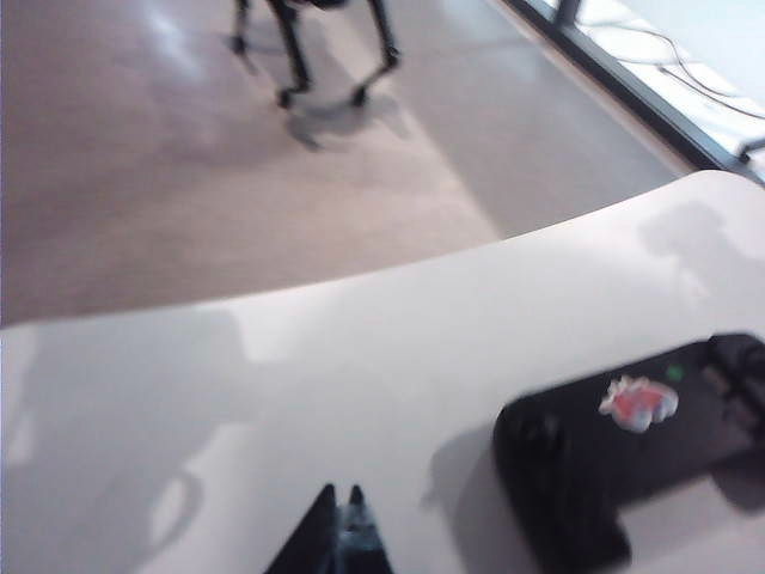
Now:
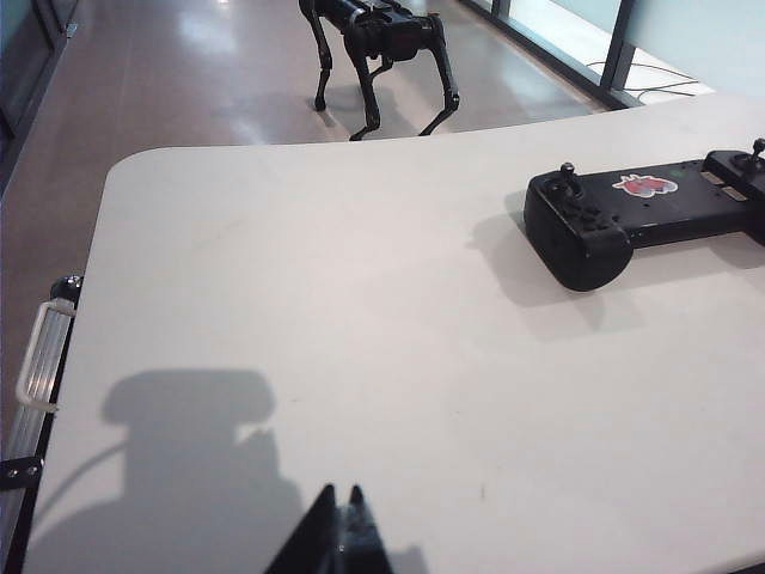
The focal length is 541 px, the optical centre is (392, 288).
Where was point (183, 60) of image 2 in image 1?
out of view
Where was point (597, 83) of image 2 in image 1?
[547, 17]
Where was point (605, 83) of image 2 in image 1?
[555, 16]
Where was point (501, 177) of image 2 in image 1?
[462, 352]
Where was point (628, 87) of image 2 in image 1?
[580, 21]
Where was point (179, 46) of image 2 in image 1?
out of view
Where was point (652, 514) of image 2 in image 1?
out of view
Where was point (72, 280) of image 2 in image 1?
out of view
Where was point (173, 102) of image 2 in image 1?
[66, 44]
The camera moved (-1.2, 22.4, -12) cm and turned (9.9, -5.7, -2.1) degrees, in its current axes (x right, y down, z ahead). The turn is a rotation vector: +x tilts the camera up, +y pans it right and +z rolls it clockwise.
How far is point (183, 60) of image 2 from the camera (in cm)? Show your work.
Match in image 1: out of view, so can't triangulate
Depth by eye ~ 255.8 cm
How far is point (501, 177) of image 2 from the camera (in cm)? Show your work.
Match in image 1: (462, 352)
Lens distortion: small
Without the rotation = (462, 352) rotated by (-9.9, 5.7, 2.1) degrees = (517, 456)
Disparity in y = 456 - 177 = 279 px
Pixels from centre = 456 - 288 = 168 px
Depth = (focal length * move down - pixels from centre * move ahead) / disparity = (541 * 22.4 - 168 * (-12)) / 279 = (12118.4 - (-2016)) / 279 = 14134.4 / 279 = 50.7 cm
